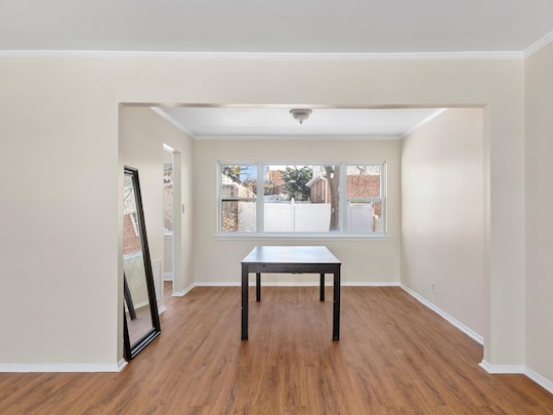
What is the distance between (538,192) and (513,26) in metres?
1.21

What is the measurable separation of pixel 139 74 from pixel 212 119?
1825 millimetres

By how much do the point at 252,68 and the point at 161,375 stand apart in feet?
8.42

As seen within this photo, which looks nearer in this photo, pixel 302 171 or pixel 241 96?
pixel 241 96

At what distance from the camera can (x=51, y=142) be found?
9.27 feet

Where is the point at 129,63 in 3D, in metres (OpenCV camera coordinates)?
(-1.20, -1.18, 2.83)

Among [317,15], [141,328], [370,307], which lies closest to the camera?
[317,15]

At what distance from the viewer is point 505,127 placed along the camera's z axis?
2766mm

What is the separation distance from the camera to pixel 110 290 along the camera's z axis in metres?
2.81

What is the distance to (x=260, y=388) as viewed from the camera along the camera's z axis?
2485 mm

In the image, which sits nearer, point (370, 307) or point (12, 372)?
point (12, 372)

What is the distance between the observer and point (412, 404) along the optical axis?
7.51 ft

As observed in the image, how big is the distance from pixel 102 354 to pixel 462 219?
367 cm

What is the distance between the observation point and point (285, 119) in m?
4.63

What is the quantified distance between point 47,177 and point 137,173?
878mm

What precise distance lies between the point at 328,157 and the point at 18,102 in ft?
13.7

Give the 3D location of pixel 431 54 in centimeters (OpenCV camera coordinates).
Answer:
(126, -123, 278)

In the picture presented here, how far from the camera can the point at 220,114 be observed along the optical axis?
14.3 feet

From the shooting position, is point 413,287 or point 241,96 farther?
point 413,287

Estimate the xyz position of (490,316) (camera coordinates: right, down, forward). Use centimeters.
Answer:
(174, 88, 277)

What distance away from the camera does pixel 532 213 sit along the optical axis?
2665 mm

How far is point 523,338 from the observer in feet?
8.98

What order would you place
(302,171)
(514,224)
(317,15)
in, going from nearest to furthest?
(317,15), (514,224), (302,171)
